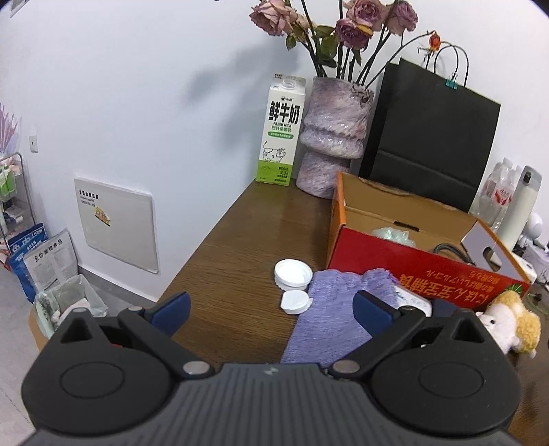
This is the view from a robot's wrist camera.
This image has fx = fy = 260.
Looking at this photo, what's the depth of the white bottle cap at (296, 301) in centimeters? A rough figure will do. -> Its depth is about 25 cm.
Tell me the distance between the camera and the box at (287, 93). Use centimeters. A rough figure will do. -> Estimated at 45 cm.
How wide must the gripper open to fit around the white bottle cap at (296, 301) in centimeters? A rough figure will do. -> I'd put it at 3 cm.
